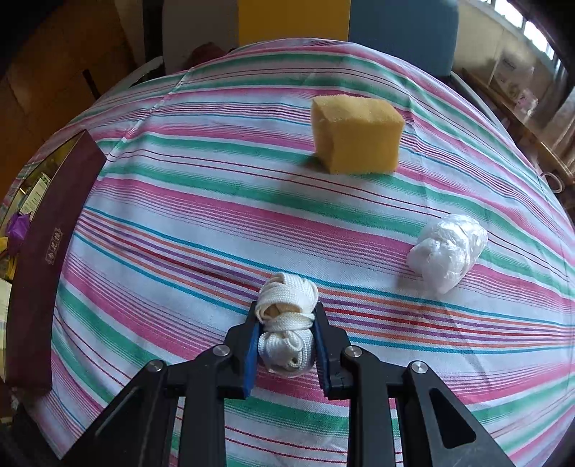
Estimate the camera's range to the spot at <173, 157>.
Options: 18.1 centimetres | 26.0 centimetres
18.1 centimetres
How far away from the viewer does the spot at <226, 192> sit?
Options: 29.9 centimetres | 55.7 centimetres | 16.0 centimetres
16.0 centimetres
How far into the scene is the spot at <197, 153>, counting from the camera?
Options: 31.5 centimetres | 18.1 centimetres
18.1 centimetres
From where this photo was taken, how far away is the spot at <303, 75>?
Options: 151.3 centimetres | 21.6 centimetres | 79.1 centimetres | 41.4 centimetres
21.6 centimetres
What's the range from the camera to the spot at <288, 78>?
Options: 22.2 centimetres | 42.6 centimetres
22.2 centimetres
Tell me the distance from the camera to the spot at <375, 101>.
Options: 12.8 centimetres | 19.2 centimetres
12.8 centimetres
